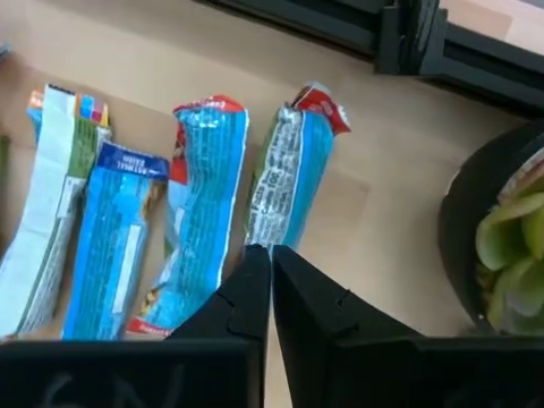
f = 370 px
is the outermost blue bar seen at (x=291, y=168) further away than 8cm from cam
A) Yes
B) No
A
